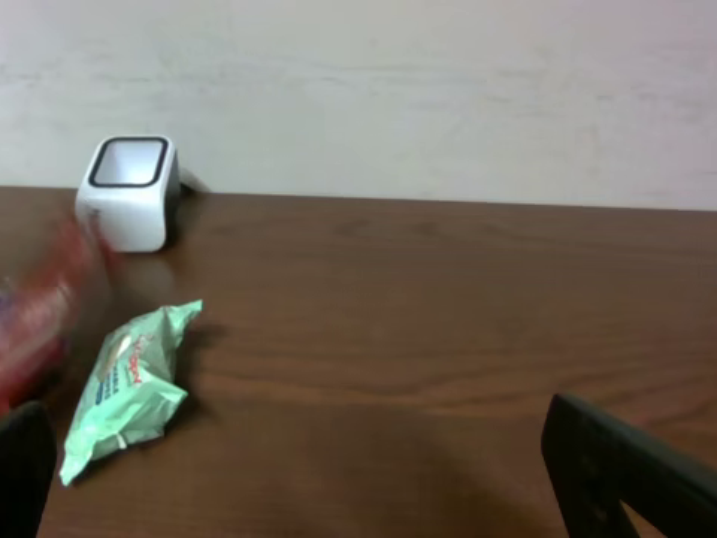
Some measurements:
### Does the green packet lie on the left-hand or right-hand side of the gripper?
left

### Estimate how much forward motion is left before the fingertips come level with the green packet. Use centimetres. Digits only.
13.7

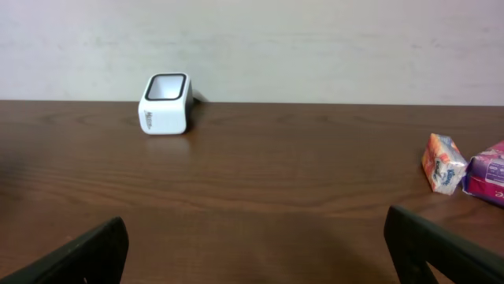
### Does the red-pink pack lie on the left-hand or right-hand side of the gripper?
right

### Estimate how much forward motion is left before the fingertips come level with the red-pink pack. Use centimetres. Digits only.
19.6

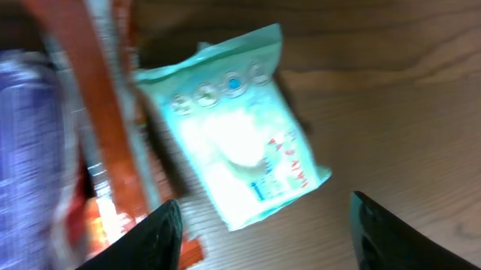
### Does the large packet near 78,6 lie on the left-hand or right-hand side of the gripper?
left

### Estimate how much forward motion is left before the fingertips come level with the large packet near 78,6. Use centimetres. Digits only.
6.1

